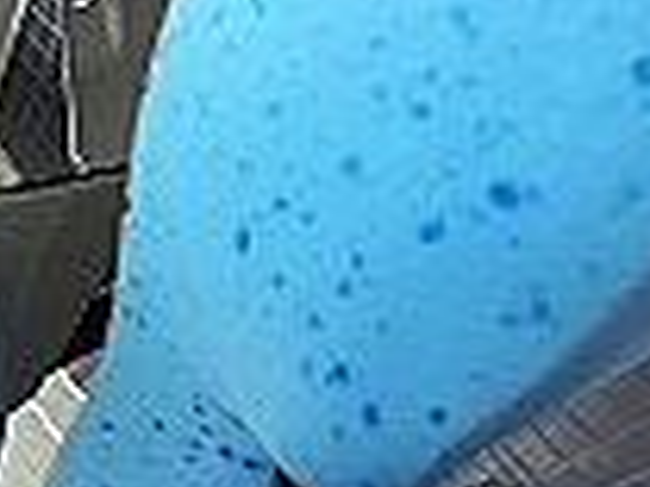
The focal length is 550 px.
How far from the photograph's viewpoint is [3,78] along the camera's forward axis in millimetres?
1002

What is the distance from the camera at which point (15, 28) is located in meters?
0.97

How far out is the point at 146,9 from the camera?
0.55 metres

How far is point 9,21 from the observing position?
0.95 m

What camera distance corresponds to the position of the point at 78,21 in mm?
592

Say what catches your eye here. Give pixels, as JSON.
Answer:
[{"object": "sponge", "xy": [390, 215]}]

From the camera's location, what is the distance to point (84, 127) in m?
0.61
